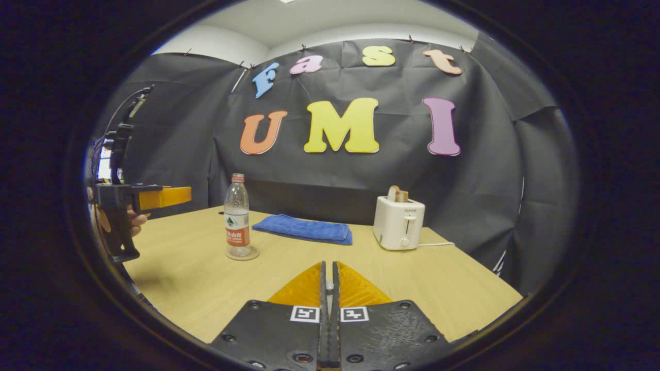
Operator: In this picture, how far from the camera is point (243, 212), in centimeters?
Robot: 34.8 cm, roughly.
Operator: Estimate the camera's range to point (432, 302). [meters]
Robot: It's about 0.211 m away.
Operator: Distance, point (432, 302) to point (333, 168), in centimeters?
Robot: They're about 66.2 cm apart.
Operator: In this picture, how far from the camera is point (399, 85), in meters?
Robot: About 0.565 m from the camera.
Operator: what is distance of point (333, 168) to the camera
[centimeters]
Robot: About 73.2 cm from the camera.
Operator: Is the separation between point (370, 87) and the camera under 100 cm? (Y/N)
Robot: Y
